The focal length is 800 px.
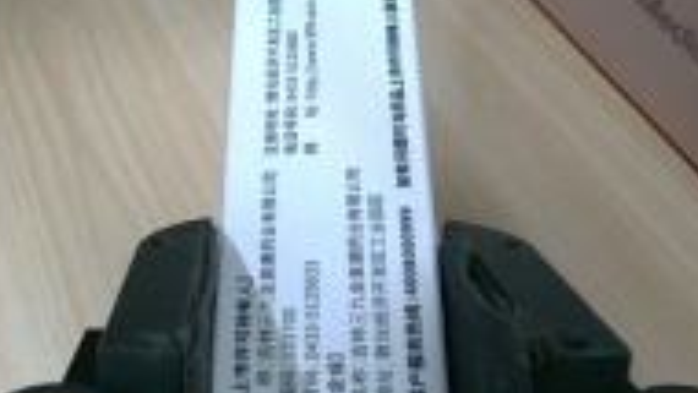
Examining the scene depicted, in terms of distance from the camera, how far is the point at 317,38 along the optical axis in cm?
12.7

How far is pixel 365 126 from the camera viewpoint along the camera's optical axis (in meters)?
0.114

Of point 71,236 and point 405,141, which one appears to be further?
point 71,236

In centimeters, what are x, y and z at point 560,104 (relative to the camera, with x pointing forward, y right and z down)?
(23.3, 5.8, -2.5)

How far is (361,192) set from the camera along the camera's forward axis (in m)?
0.105

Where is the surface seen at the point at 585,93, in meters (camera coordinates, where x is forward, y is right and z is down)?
(0.234, 0.066, -0.029)

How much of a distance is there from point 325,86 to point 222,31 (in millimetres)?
138

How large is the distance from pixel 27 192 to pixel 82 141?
22mm

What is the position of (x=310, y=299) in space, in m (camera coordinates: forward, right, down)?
(0.095, -0.005, 0.012)

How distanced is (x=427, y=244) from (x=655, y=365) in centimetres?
11.7

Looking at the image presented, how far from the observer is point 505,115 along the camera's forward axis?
23.1cm

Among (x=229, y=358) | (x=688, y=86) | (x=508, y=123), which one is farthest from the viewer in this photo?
(x=508, y=123)

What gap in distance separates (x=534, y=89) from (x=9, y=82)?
6.17 inches

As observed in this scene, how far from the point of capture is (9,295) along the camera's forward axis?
200mm

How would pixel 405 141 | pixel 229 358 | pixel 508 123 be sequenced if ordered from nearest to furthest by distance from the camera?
1. pixel 229 358
2. pixel 405 141
3. pixel 508 123

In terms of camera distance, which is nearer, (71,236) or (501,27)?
(71,236)

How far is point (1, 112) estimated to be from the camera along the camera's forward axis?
0.232 metres

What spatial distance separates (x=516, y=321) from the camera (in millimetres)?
78

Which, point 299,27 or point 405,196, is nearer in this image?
point 405,196

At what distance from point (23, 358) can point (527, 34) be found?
16.9 cm

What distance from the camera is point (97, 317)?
196 mm

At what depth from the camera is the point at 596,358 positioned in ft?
0.238

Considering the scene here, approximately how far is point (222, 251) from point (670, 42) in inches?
5.77
